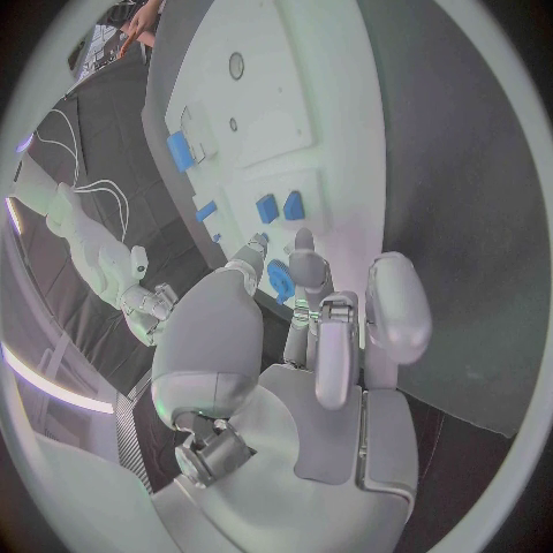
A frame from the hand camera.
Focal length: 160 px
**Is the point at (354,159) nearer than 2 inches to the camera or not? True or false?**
False

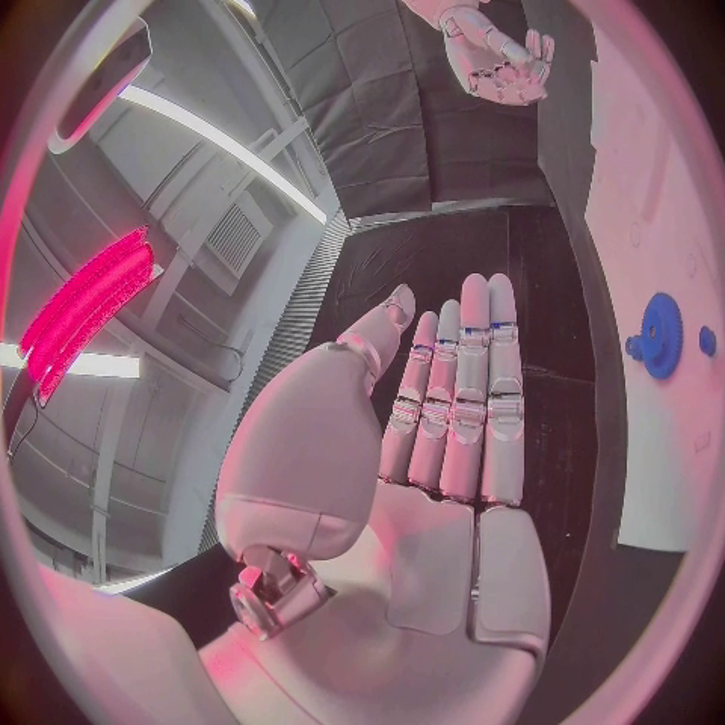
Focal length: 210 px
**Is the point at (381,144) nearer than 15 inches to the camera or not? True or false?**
False

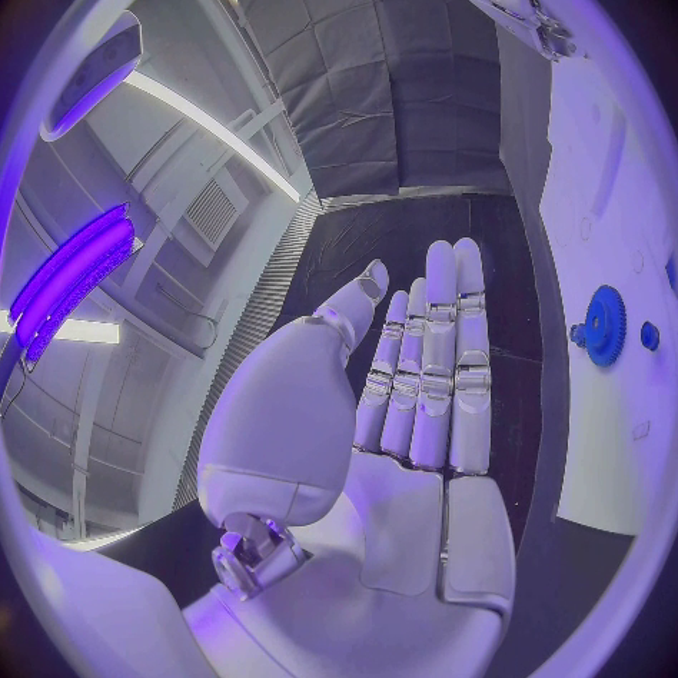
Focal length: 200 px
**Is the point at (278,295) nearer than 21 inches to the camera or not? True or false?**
False

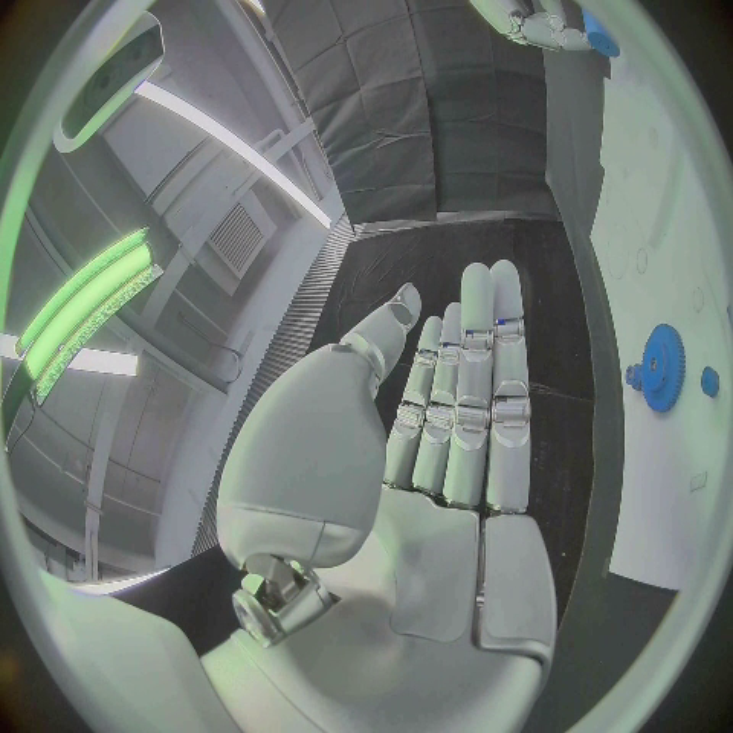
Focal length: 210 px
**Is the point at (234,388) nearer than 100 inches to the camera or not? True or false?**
True

